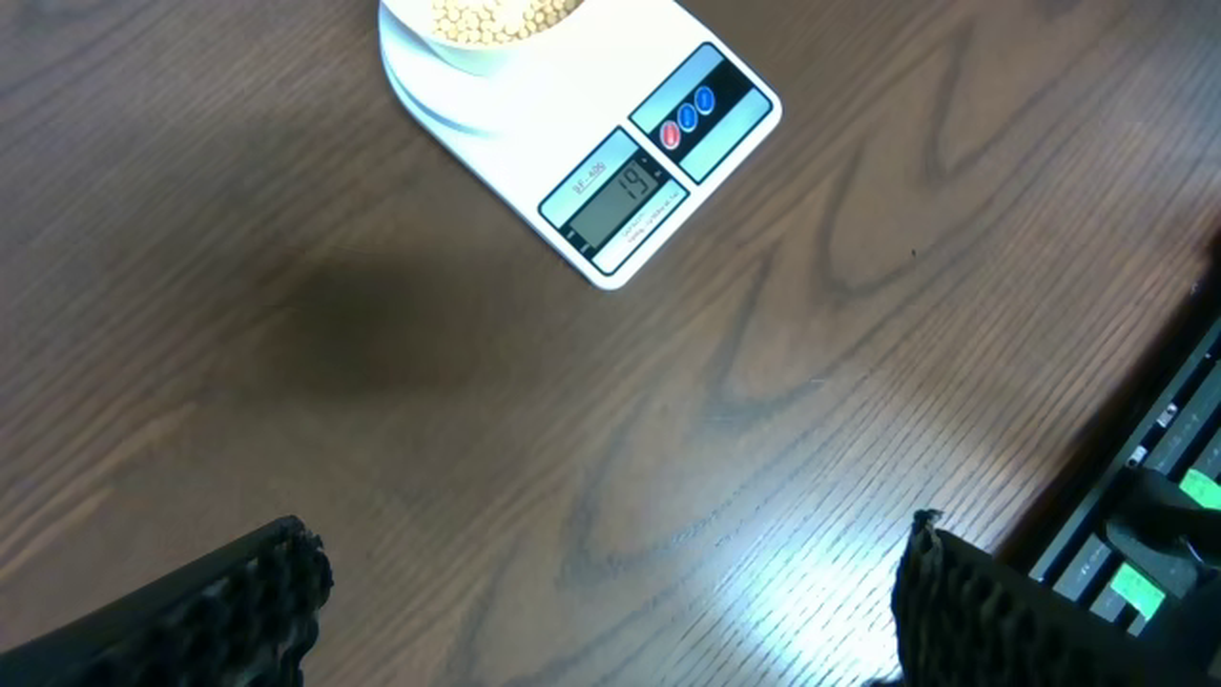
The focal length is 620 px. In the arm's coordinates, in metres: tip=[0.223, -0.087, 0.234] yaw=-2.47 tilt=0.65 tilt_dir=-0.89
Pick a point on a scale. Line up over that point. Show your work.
Scale: pixel (613, 124)
Where the gripper would land: (615, 493)
Offset right in the picture ≈ -0.003 m
Offset up in the picture ≈ 0.199 m
Picture right, in the arm's axes = (cos(yaw), sin(yaw)) = (cos(-2.47), sin(-2.47)) = (-0.783, -0.622)
Picture up, in the arm's axes = (-sin(yaw), cos(yaw)) = (0.622, -0.783)
Move = offset right × picture right + offset up × picture up = -0.003 × (-0.783, -0.622) + 0.199 × (0.622, -0.783) = (0.126, -0.154) m
Goal = tip + move = (0.223, -0.087) + (0.126, -0.154) = (0.349, -0.241) m
Length of the move = √(0.126² + (-0.154)²) = 0.199 m
Already lined up (within 0.02 m)? 0.199 ≥ 0.02, so no
